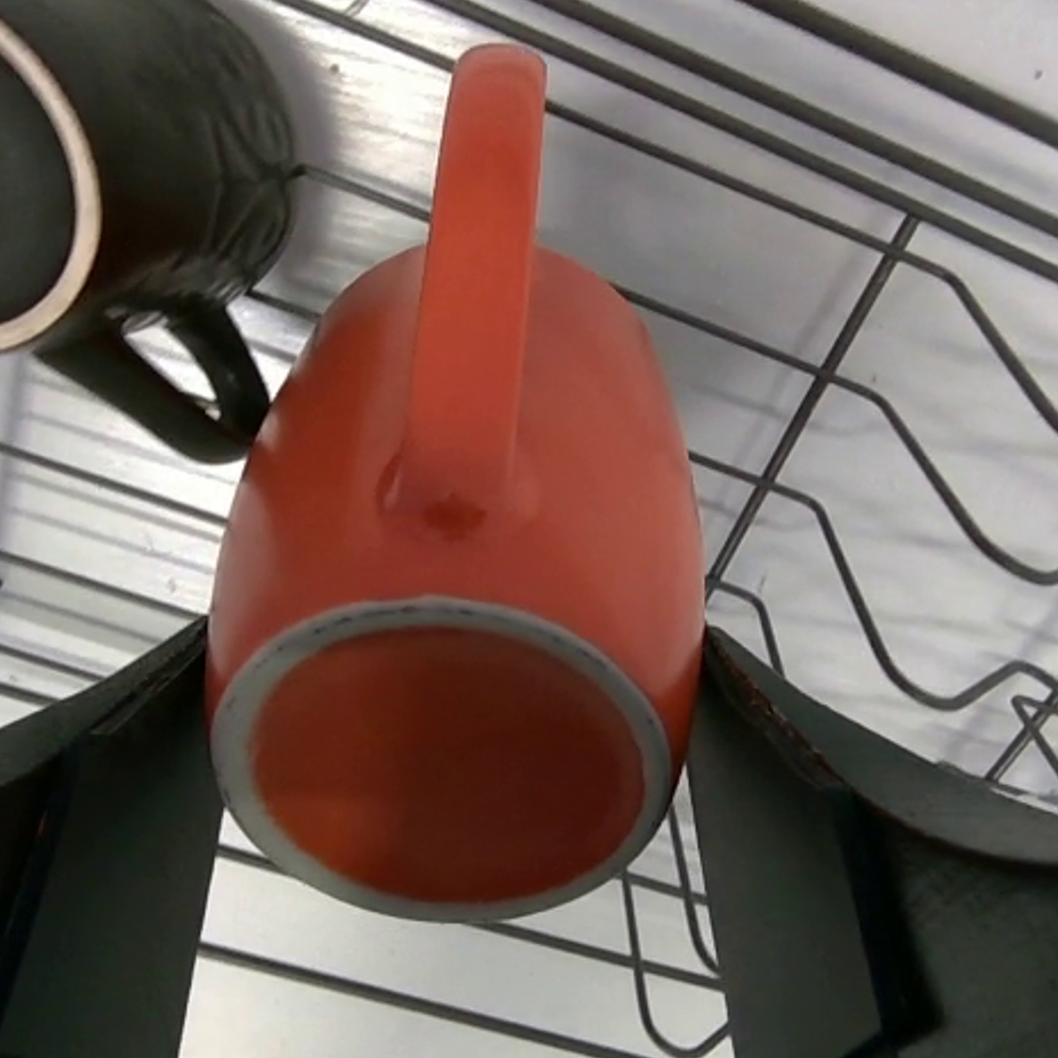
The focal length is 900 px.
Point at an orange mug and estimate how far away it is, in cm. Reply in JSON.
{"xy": [457, 637], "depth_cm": 9.8}
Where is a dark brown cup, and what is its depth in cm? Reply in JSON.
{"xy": [42, 165], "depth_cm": 12.0}
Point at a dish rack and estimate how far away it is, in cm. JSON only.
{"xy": [940, 313], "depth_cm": 22.6}
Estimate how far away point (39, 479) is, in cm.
25.1
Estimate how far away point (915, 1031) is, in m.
0.07
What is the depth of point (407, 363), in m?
0.12
